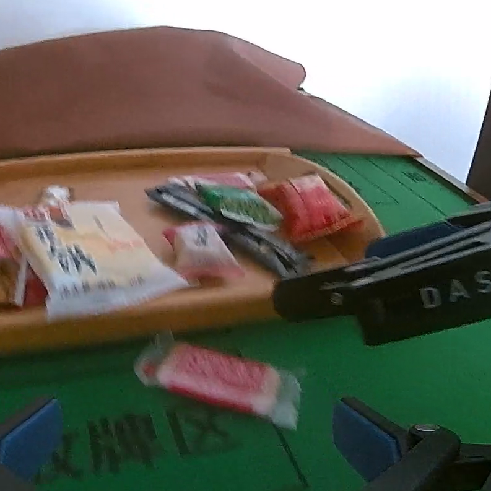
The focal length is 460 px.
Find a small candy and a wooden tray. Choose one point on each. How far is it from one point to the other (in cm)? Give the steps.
Small candy: pixel (201, 252), depth ≈ 30.0 cm
Wooden tray: pixel (118, 177), depth ≈ 43.9 cm
Gap in the image plane ≈ 11.8 cm
Depth gap = 43.9 - 30.0 = 13.9 cm
Distance = √(gap in the image plane² + depth gap²) = √(11.8² + 13.9²) = 18.2 cm
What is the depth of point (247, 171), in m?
0.476
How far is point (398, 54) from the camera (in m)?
1.062
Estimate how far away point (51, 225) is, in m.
0.277
